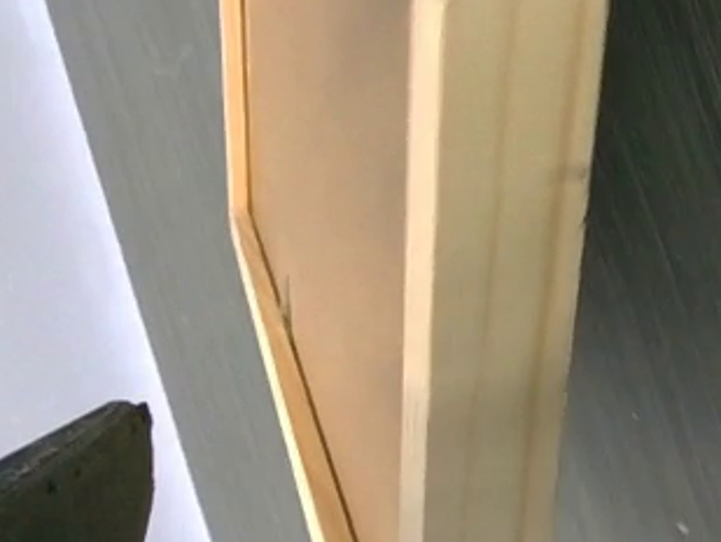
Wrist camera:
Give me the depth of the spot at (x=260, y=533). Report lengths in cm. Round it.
58
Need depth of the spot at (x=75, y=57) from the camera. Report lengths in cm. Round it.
66
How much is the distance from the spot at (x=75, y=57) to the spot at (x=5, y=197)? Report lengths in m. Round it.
0.10
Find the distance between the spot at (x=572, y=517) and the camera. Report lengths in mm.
338
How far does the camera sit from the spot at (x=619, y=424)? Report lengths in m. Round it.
0.31
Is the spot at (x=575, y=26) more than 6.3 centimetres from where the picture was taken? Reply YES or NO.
YES
